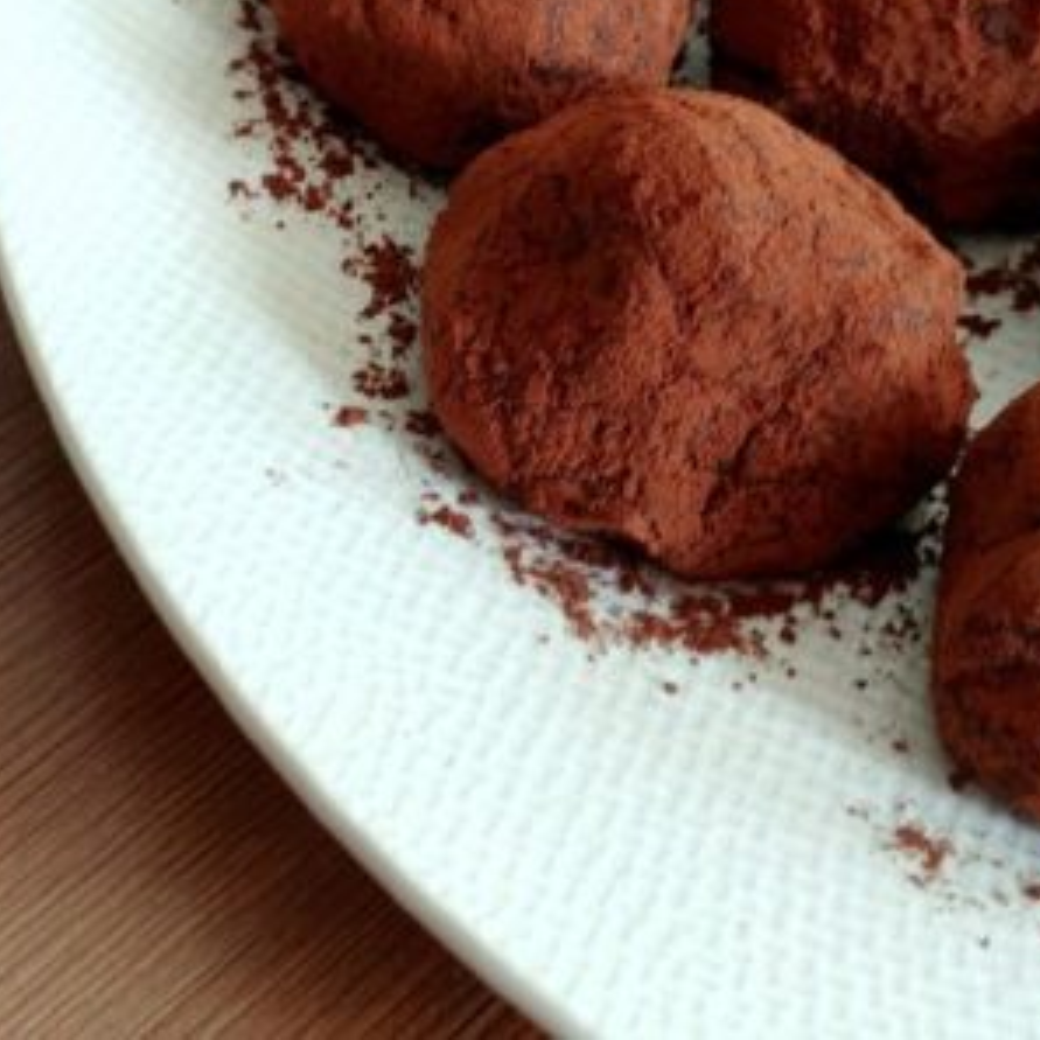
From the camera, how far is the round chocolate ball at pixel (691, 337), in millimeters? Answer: Close to 157 millimeters.
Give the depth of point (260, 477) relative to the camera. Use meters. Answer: I'd estimate 0.157 meters.
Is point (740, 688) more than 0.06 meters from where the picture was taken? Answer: Yes.
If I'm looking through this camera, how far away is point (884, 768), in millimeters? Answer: Approximately 154 millimeters.
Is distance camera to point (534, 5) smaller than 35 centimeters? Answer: Yes.
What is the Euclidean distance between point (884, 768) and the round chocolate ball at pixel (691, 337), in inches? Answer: They're about 1.0 inches apart.
